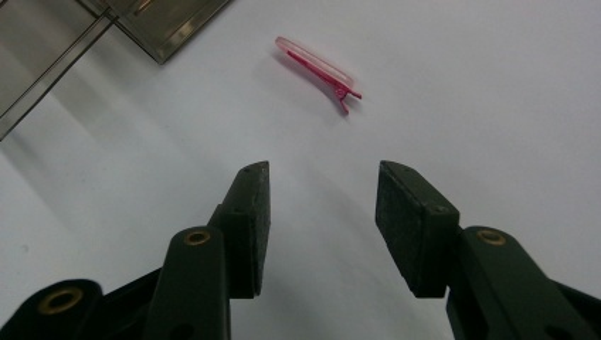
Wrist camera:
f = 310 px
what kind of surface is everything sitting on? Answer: it's a plain, smooth white surface.
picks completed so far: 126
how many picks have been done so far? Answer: 126 picks have been completed so far.
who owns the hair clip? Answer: can't tell from the photo
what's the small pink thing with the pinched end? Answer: a hair clip
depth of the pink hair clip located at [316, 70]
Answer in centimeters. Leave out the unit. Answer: 15.4
